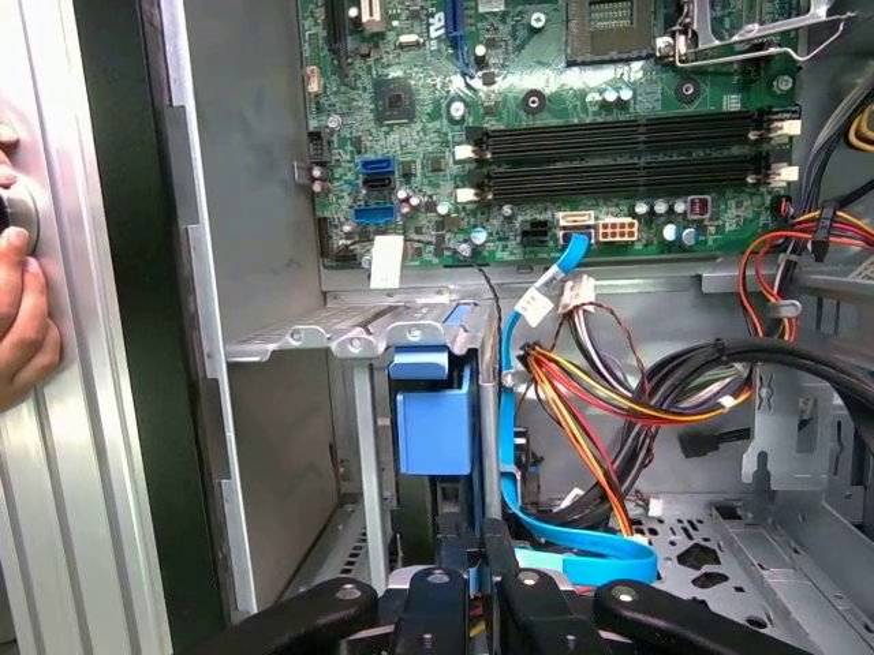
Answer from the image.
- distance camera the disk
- approx. 16.3 centimetres
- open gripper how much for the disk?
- approx. 2.2 centimetres
